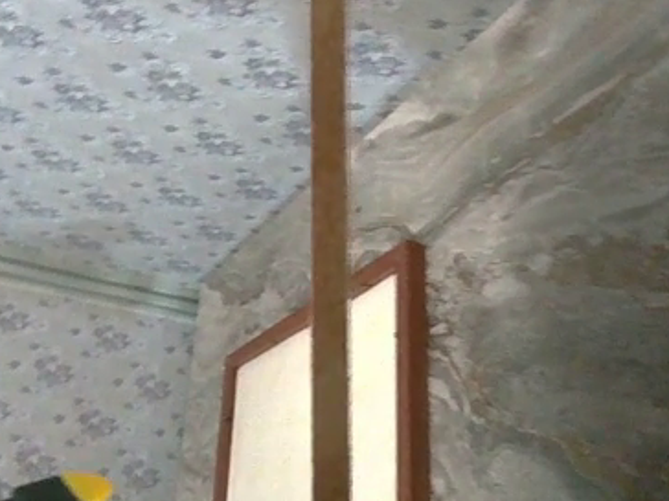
Operator: From the camera's viewpoint, is point 28,101 closer in than point 261,24? Write 1 for yes and 0 for no.
Robot: 0
Operator: What's the camera's distance to point 388,443? No need to be exact. Answer in a sentence.
Robot: Measured from the camera, point 388,443 is 0.47 m away.
Operator: Estimate how far from the lens point 498,421 is. No need to be exact. Answer in a sentence.
Robot: Point 498,421 has a depth from the camera of 0.40 m.
Operator: Given point 114,435 and point 381,4, return the one closer to the camera. Answer in a sentence.
Robot: Of point 114,435 and point 381,4, the shallower in depth is point 381,4.
Operator: How far from the camera would you say point 449,0 is? No need to be exact. Answer in a sentence.
Robot: Point 449,0 has a depth from the camera of 0.52 m.
